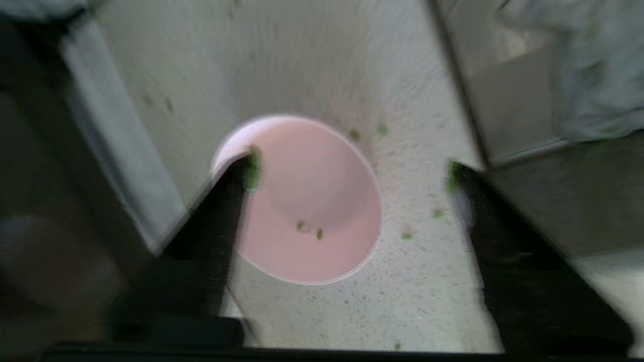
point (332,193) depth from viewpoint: 26.5 centimetres
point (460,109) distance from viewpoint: 22.2 centimetres
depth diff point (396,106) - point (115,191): -5.3 centimetres
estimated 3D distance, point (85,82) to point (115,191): 9.6 centimetres
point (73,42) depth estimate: 26.8 centimetres
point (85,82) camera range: 27.5 centimetres
